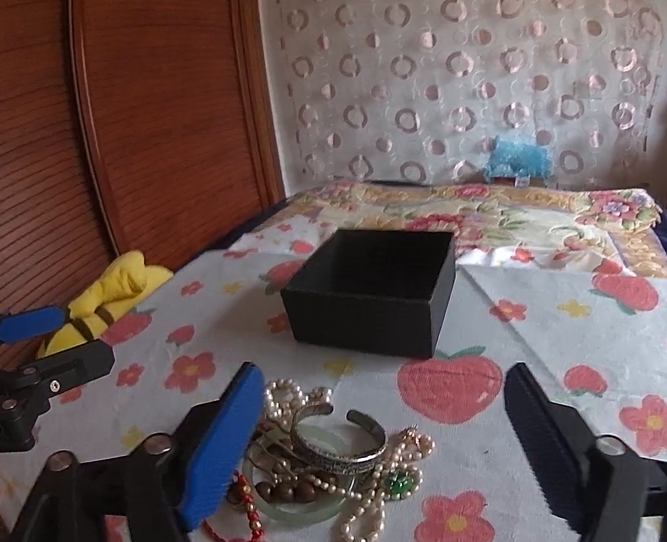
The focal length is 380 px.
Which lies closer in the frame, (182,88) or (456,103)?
(182,88)

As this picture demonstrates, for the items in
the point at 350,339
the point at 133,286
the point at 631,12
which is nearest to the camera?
the point at 350,339

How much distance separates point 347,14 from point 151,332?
212.2 centimetres

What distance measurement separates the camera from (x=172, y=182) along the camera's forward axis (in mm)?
1060

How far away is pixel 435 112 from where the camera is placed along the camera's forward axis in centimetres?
192.5

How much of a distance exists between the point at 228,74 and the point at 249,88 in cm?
11.3

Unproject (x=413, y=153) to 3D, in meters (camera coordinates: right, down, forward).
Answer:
(0.454, -0.692, 2.093)

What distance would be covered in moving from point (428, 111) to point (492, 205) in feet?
3.147

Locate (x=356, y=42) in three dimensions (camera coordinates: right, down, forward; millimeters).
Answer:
(93, -1323, 1890)

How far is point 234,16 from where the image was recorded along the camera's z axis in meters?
1.141

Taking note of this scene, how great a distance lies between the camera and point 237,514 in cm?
19.2

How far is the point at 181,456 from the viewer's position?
0.072 m

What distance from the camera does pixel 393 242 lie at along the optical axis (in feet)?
1.250

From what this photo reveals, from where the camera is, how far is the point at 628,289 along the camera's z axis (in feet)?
0.971

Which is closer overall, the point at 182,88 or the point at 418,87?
the point at 182,88

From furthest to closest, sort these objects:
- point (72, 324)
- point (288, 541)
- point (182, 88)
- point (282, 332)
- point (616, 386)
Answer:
point (182, 88), point (72, 324), point (282, 332), point (616, 386), point (288, 541)

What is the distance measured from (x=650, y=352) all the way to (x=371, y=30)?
2.152 m

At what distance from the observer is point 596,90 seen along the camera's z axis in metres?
1.445

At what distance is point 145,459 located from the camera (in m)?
0.068

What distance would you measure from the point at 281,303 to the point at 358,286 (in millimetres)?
84

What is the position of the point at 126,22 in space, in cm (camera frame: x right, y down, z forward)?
(-61.0, -68.3, 76.2)

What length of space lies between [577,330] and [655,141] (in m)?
2.043

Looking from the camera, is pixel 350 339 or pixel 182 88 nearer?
pixel 350 339
